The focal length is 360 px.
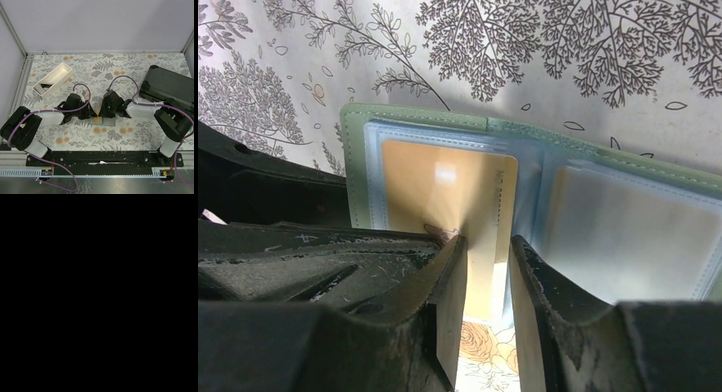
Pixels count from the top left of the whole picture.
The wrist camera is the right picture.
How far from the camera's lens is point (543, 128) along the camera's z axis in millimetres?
130

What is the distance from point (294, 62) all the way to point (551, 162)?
0.504 ft

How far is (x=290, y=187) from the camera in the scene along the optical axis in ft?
0.505

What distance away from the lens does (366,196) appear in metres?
0.157

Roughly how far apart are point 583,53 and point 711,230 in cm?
6.9

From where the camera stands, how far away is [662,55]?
100 mm

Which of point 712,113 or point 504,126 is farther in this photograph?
point 504,126

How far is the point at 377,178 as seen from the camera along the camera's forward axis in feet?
0.493

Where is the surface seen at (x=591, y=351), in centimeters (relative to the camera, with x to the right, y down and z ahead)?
(1.7, 2.0, 4.3)

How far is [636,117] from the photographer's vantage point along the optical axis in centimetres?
11.1

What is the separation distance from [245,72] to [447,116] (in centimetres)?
16.4

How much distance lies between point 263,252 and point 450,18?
0.105 meters

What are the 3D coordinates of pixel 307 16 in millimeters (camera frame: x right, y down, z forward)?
(-74, -88, 179)

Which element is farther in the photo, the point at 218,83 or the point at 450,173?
the point at 218,83

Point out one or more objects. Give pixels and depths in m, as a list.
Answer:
- card holder (639, 221): 0.112 m
- gold card (438, 188): 0.142 m

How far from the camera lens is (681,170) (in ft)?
0.345

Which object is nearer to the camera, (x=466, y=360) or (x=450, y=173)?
(x=450, y=173)

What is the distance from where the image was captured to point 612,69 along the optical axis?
4.32 inches
